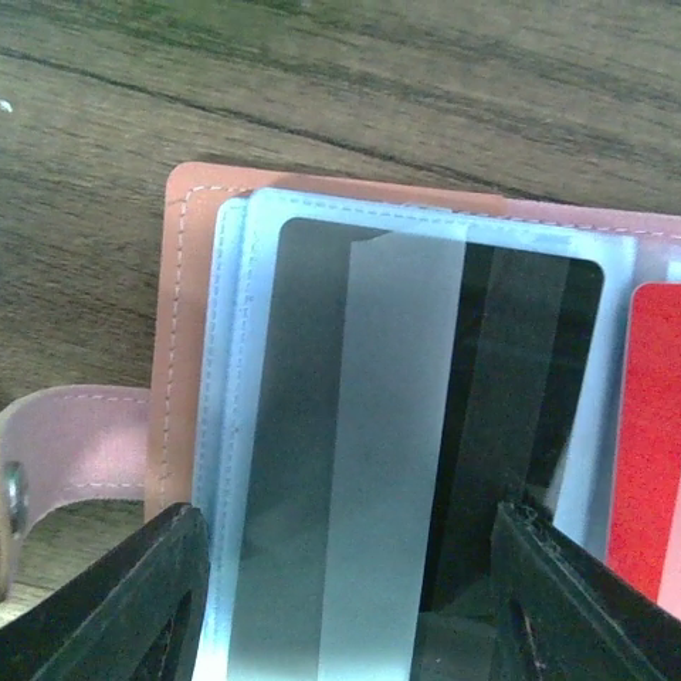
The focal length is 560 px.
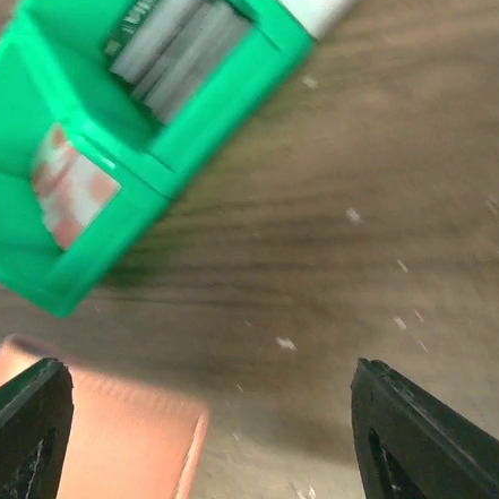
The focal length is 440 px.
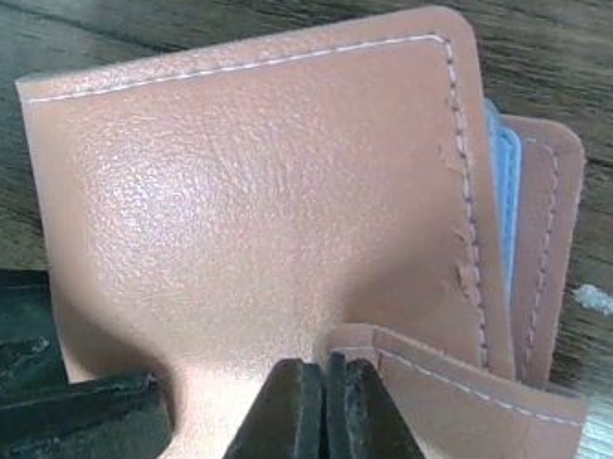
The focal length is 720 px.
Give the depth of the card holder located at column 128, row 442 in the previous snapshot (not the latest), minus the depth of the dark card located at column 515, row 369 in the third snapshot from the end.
3.4 inches.
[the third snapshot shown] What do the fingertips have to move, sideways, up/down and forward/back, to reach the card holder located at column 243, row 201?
Left 0.5 inches, then up 0.8 inches, then forward 0.6 inches.
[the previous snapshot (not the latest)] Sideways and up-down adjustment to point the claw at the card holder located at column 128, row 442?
Left 1.3 inches, then down 3.3 inches.
